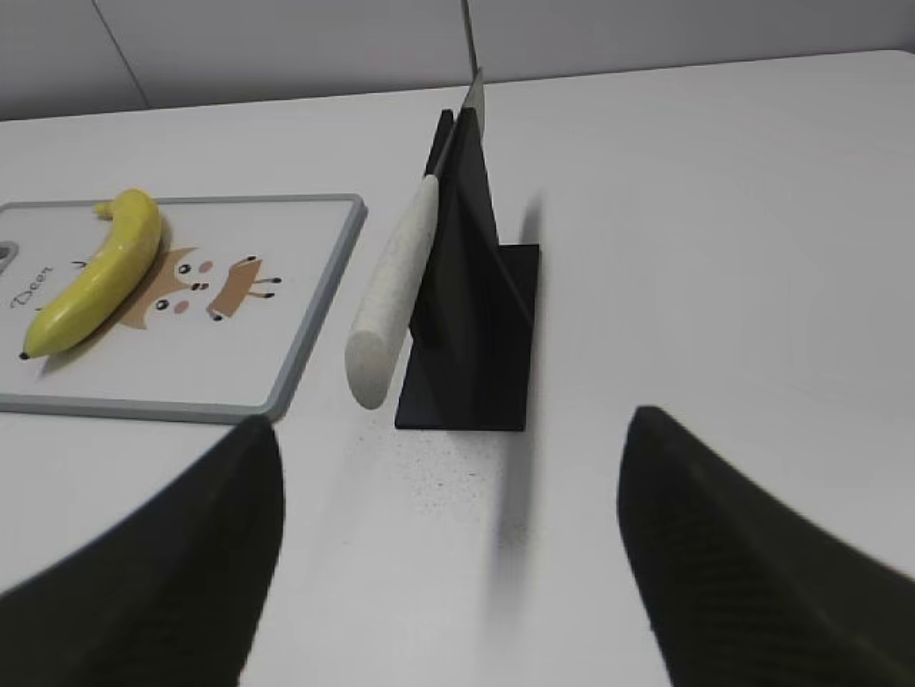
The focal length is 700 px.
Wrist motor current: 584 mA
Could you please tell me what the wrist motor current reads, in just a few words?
584 mA
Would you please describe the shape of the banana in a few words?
Long and gently curved
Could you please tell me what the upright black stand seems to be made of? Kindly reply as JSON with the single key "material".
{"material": "metal"}
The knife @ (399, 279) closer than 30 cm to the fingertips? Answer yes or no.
yes
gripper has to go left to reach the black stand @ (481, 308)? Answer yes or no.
no
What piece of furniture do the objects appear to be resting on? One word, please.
Table
